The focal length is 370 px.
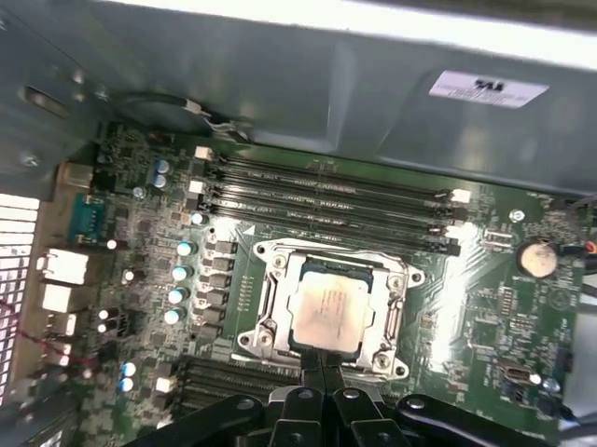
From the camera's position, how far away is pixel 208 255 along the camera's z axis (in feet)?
0.740

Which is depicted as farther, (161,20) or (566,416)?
(566,416)

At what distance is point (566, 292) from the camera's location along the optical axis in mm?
215

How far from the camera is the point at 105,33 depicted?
124 millimetres

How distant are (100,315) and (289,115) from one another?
166 millimetres

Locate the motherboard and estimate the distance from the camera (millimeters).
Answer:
[485,308], 217 millimeters

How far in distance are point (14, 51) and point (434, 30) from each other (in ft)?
0.466

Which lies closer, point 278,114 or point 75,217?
point 278,114

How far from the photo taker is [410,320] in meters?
0.219

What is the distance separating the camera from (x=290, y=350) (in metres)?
0.217

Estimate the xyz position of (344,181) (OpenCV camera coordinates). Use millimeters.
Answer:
(29, -28, 222)

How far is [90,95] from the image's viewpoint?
6.88 inches

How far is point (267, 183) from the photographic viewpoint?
0.734ft

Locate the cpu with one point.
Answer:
[328,312]

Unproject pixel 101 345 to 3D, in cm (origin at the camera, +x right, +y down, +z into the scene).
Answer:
(-11.7, 7.1, 22.0)

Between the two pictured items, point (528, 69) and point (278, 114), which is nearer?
point (528, 69)

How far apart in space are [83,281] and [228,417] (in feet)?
0.467

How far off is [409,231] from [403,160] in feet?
0.136

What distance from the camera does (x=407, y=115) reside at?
0.477 ft
